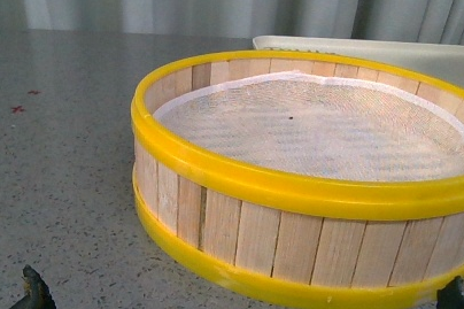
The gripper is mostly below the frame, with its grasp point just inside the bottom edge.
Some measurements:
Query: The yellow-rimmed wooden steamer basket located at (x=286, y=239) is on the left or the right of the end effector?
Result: right
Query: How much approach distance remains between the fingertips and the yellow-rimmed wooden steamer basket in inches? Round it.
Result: 3
